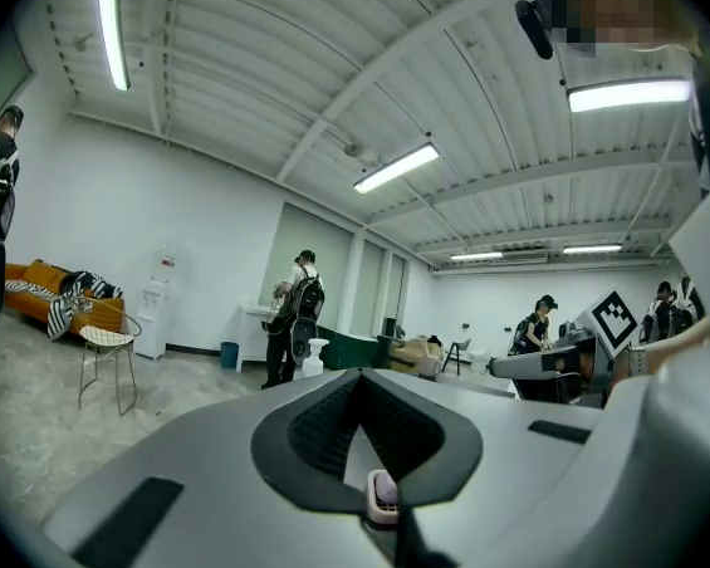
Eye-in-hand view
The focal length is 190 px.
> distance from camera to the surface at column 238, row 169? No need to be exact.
2.3 m
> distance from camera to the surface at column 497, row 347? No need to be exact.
3.9 m
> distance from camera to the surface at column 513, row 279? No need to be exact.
3.8 m
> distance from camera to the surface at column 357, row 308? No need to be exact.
3.9 m
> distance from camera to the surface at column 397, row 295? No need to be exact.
4.6 m
